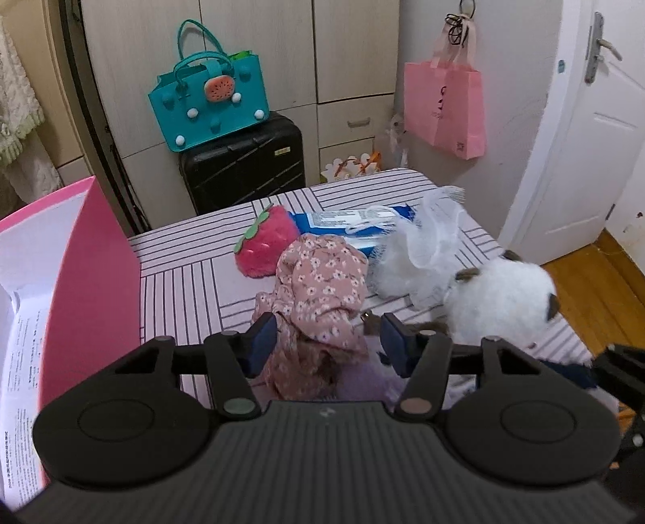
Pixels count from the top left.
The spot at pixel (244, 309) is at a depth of 23.8cm.
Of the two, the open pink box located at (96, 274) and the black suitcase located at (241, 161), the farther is the black suitcase.
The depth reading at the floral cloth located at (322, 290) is 15.9cm.
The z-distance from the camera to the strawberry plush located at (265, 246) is 24.2cm.
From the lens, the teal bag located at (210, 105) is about 67.6cm away.
